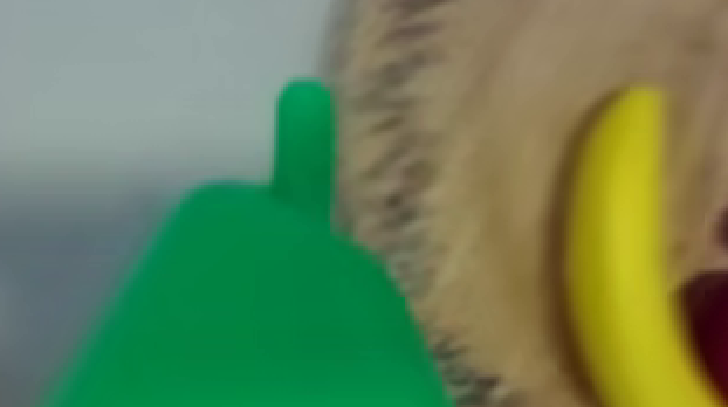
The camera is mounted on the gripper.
depth at the point at [644, 242]	29.3 centimeters
lens-to-point at [22, 368] distance	32.2 centimeters
estimated depth of the point at [132, 164]	32.3 centimeters
the point at [15, 209] distance from lens	32.1 centimeters
distance camera to the point at [275, 15]	32.4 centimeters
distance from camera to the point at [71, 345]	32.3 centimeters
the point at [200, 139] distance to camera	32.4 centimeters
